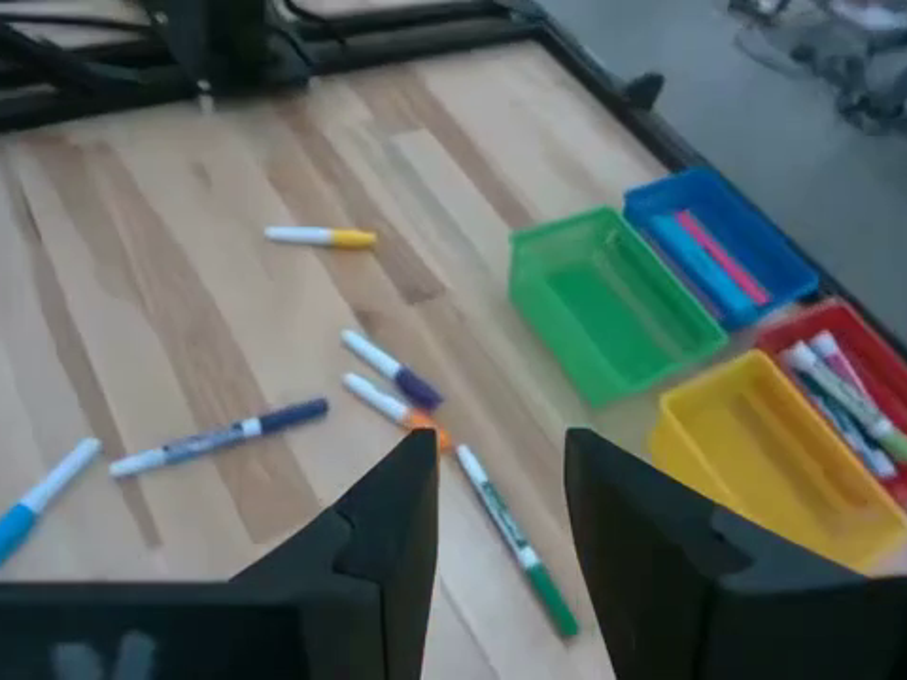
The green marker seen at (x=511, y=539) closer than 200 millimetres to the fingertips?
no
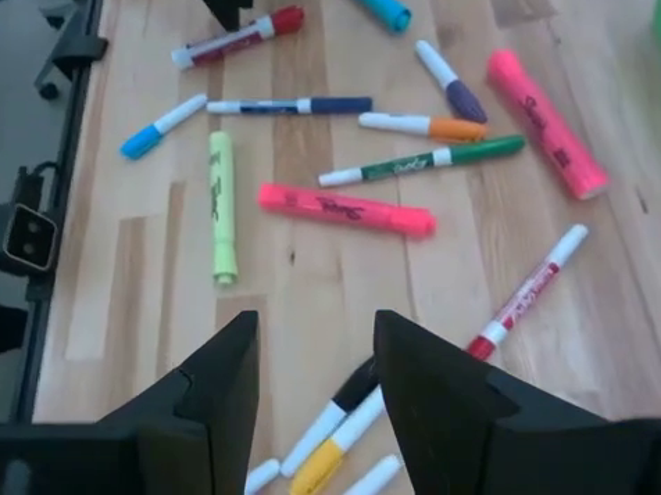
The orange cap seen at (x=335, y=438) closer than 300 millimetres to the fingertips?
yes
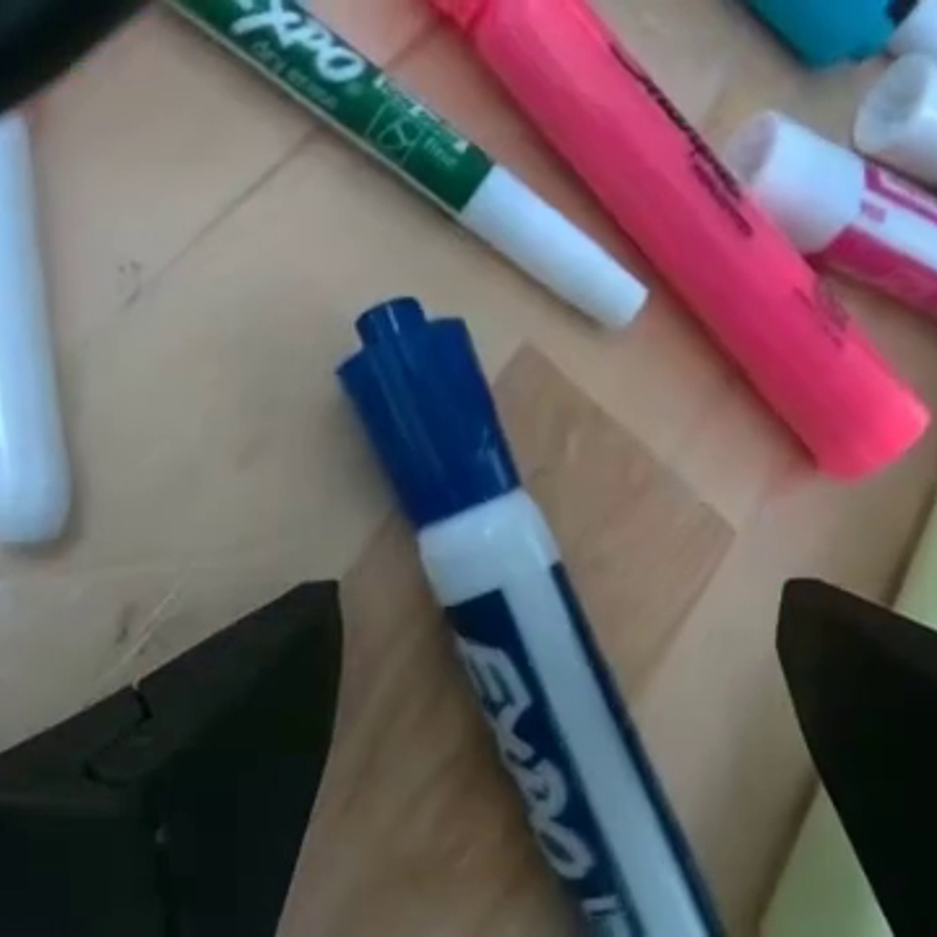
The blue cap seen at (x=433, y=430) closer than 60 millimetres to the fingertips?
yes
